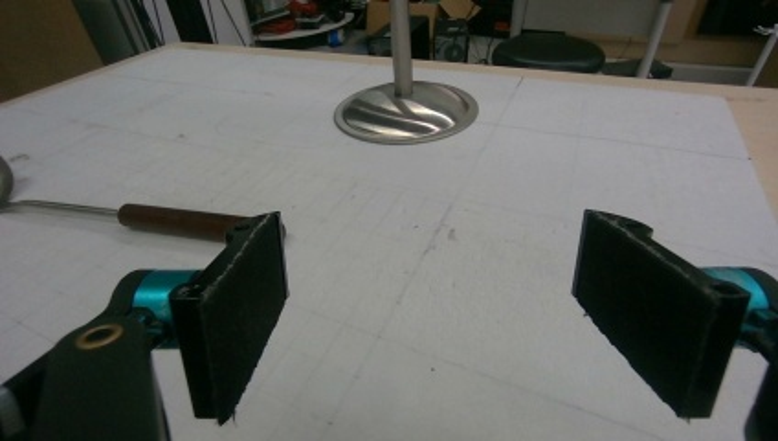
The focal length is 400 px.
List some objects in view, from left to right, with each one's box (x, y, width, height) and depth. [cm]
- ladle with wooden handle: [0, 156, 246, 85]; 26.6 cm
- cardboard box: [0, 0, 103, 101]; 158.7 cm
- silver metal stand: [334, 0, 143, 145]; 38.9 cm
- black round stool: [492, 33, 114, 41]; 112.7 cm
- silver metal stand: [635, 0, 38, 79]; 159.0 cm
- silver metal stand: [745, 24, 33, 62]; 133.3 cm

